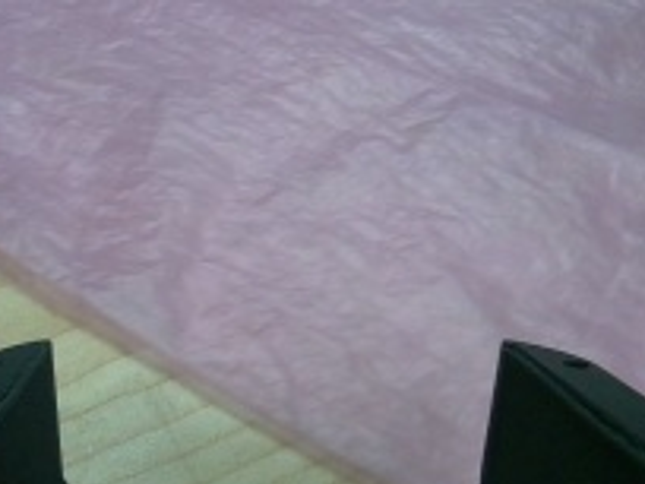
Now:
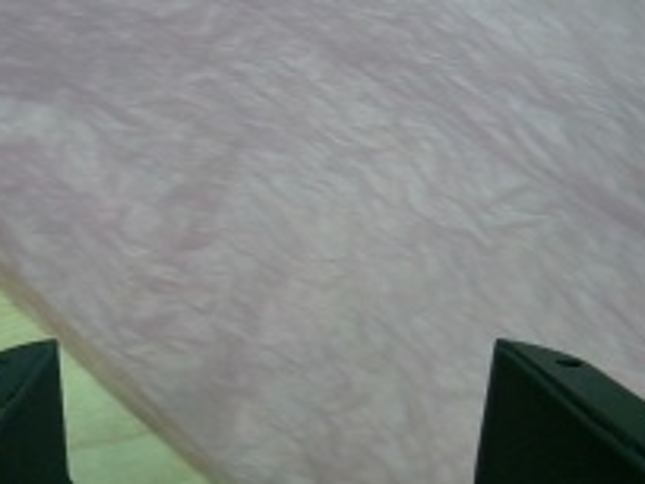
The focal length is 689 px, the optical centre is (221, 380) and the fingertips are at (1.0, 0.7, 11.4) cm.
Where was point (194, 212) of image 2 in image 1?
[127, 157]
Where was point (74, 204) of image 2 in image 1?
[14, 166]
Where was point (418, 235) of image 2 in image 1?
[337, 146]
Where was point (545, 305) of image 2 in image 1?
[464, 185]
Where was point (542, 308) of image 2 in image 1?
[462, 188]
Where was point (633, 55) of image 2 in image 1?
out of view
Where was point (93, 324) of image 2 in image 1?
[46, 262]
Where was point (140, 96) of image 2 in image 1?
[63, 69]
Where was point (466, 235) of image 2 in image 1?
[381, 139]
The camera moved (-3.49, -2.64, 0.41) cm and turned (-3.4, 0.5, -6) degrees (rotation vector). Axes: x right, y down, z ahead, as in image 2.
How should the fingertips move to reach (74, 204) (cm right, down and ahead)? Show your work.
In image 1: (14, 166)
Lens distortion: small
Corrected for the turn = (14, 166) rotated by (3.4, -0.5, 6) degrees = (29, 98)
Parallax in y = 98 - 204 = -106 px
Pixels from centre = 98 - 380 = -282 px
Depth = (focal length * move down - pixels from centre * move ahead) / parallax = (689 * (-2.64) - (-282) * 0.41) / (-106) = (-1818.96 - (-115.62)) / (-106) = -1703.34 / (-106) = 16.1 cm
Right of the camera = (x - centre x) * depth / focal length = (74 - 221) * 16.1 / 689 = -3.4 cm
Down from the camera = (y - centre y) * depth / focal length = (204 - 380) * 16.1 / 689 = -4.1 cm
Offset = (right, down, depth) - fingertips = (-3.4, -4.1, 16.1) - (1.0, 0.7, 11.4) = (-4.4, -4.8, 4.7) cm
Would closing now pinch that exact spot? no
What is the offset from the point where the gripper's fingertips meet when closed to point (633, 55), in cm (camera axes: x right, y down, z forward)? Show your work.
In image 1: out of view, so can't triangulate
Estimated depth: about 19.7 cm
Right of the camera: about 11.9 cm
Down from the camera: about -9.4 cm
Offset = (right, down, depth) - fingertips = (11.9, -9.4, 19.7) - (1.0, 0.7, 11.4) = (10.9, -10.1, 8.3) cm
Would closing now pinch that exact spot? no
